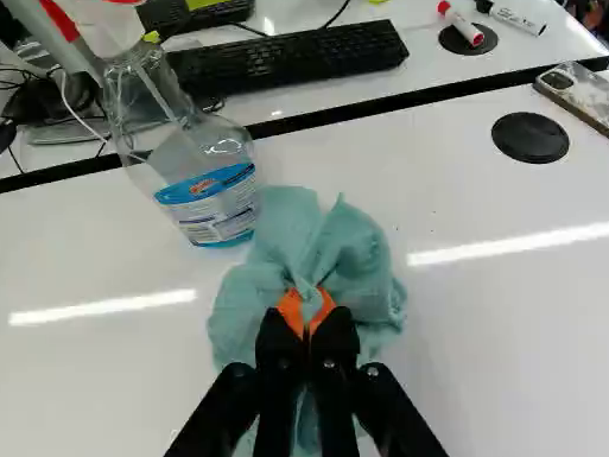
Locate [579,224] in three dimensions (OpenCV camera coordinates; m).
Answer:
(0.300, -0.004, 0.305)

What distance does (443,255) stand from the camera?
0.30 meters

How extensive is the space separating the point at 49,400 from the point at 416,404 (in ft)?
1.18

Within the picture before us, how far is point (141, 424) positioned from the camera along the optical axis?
248 mm

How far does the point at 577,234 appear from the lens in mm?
299

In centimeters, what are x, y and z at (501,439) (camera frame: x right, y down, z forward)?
(16.1, 17.2, 21.5)

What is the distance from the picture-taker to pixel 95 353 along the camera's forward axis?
28.8cm

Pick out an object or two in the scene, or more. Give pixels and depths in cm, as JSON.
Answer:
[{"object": "keyboard", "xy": [292, 63], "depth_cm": 45.4}, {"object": "spray bottle", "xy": [194, 169], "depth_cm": 23.8}, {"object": "phone", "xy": [603, 105], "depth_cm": 37.2}]

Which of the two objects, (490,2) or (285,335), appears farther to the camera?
(490,2)

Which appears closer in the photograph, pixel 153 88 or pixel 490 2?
pixel 153 88

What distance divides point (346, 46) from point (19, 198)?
0.55 metres

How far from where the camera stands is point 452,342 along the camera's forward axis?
25.8cm

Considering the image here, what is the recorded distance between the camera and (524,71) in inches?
16.94

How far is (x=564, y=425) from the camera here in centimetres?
21.5

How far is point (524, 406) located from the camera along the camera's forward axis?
22.5 cm

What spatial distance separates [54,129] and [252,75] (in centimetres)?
33.4

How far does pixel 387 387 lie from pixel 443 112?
1.353 ft

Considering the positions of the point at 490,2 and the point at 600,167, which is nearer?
the point at 600,167
